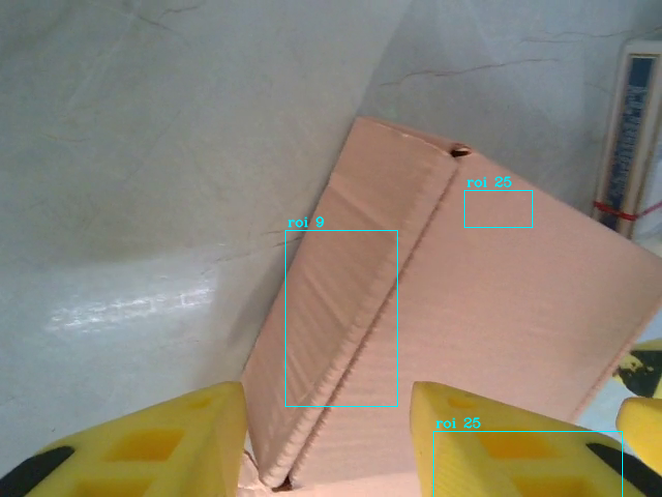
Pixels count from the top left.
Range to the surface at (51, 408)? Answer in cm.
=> 11.7
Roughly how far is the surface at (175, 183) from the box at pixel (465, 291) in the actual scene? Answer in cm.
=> 8.2
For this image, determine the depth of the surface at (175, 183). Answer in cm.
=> 10.4
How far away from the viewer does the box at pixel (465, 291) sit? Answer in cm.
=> 11.1
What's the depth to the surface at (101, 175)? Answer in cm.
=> 9.6
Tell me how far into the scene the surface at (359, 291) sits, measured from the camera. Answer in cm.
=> 10.1
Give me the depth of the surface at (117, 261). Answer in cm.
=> 10.7
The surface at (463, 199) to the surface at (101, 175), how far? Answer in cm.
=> 8.6
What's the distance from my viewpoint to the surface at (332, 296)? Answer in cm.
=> 10.9
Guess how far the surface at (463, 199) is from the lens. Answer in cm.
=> 9.5
